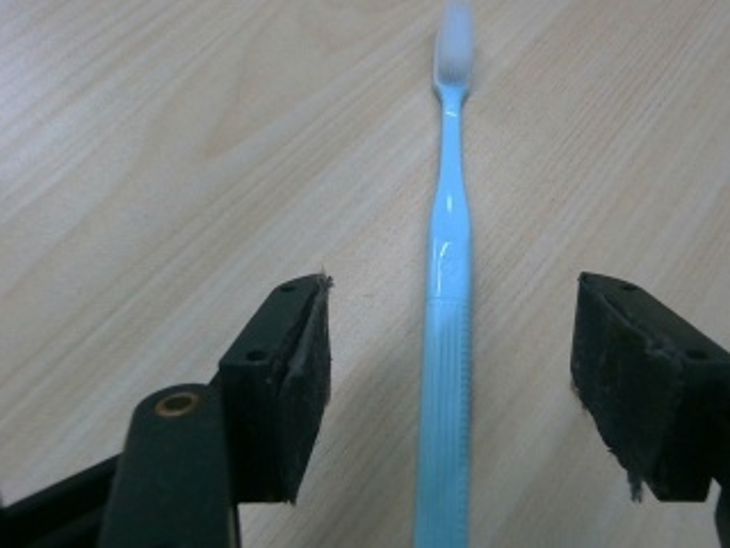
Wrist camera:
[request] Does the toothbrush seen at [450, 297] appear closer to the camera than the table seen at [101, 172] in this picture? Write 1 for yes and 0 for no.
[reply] 1
